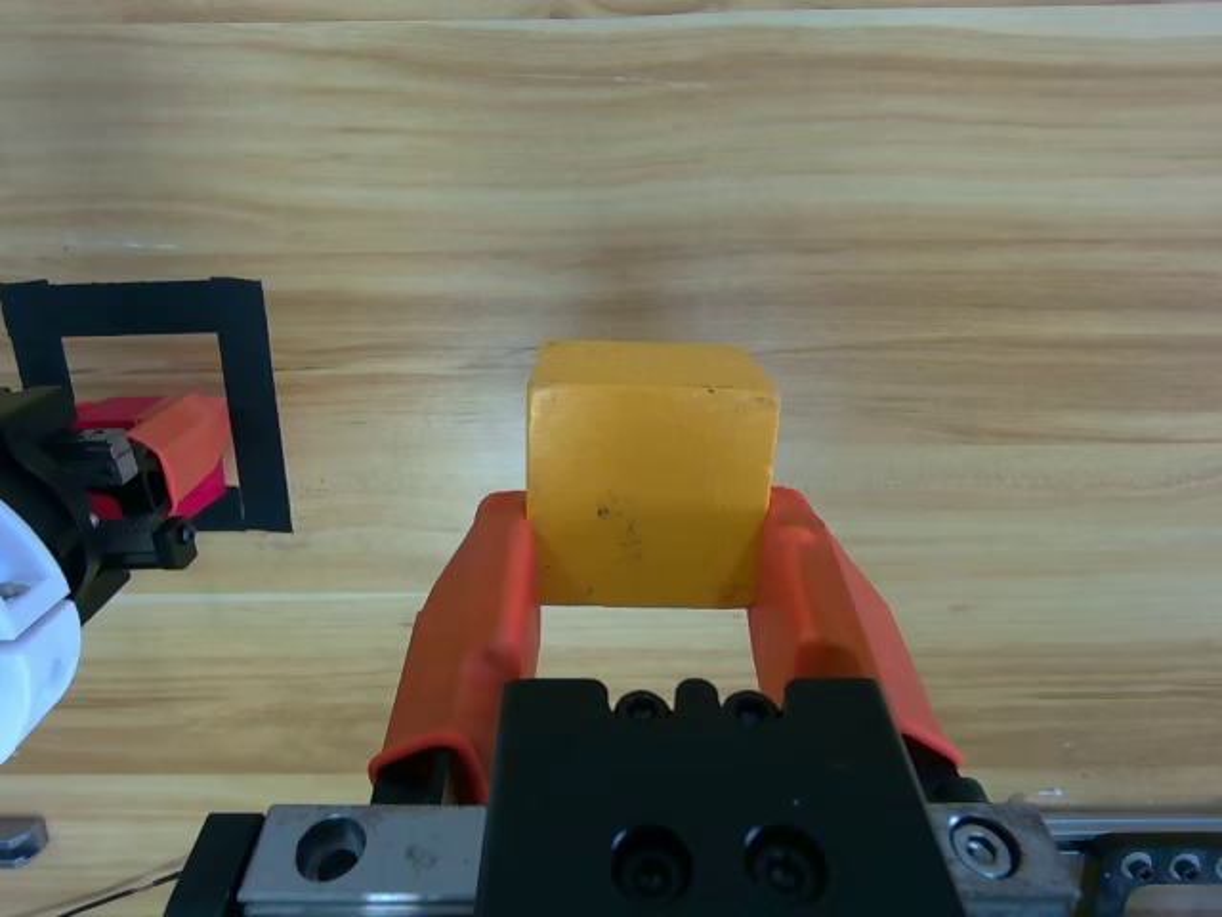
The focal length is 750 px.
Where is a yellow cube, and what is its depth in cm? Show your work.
Pixel: (652, 438)
Endpoints: (528, 471), (771, 477)
Size in the image = √((771 − 528)² + (477 − 471)²) = 243 px
Real size ≈ 4.0 cm
Depth = focal length × real size / size in the image = 750 × 4.0 / 243 = 12.3 cm
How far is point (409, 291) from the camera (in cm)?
28.4
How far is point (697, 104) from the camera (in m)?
0.266
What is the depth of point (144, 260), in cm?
28.2
